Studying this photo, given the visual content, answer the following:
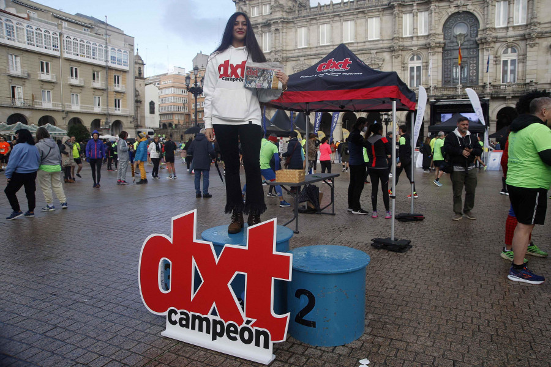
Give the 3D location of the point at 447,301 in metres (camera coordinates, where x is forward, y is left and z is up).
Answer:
(3.62, -1.62, -1.11)

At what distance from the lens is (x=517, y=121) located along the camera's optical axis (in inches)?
171

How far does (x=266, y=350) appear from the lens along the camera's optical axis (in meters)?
2.60

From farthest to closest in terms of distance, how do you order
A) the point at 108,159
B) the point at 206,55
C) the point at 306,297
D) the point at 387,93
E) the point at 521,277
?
the point at 206,55
the point at 108,159
the point at 387,93
the point at 521,277
the point at 306,297

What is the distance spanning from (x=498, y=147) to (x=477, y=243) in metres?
21.4

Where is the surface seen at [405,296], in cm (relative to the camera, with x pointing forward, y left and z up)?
(376, -127, -110)

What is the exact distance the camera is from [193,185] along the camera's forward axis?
48.6 ft

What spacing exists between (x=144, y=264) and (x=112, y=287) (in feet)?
4.29

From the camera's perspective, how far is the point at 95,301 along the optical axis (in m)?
3.64

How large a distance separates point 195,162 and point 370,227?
6323mm

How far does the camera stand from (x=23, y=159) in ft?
26.1

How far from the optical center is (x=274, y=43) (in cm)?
4766

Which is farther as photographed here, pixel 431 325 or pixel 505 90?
pixel 505 90

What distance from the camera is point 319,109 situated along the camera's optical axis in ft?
29.5

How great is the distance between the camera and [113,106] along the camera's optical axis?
52062mm

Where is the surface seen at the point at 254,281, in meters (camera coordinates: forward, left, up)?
(2.55, 0.14, -0.65)

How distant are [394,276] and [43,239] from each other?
17.4ft

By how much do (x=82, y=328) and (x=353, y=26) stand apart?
152 ft

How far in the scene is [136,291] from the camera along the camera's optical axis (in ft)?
12.8

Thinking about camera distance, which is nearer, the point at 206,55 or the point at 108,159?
the point at 108,159

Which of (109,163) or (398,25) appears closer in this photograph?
(109,163)

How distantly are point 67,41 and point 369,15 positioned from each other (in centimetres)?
3552

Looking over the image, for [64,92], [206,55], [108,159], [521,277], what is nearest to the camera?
[521,277]
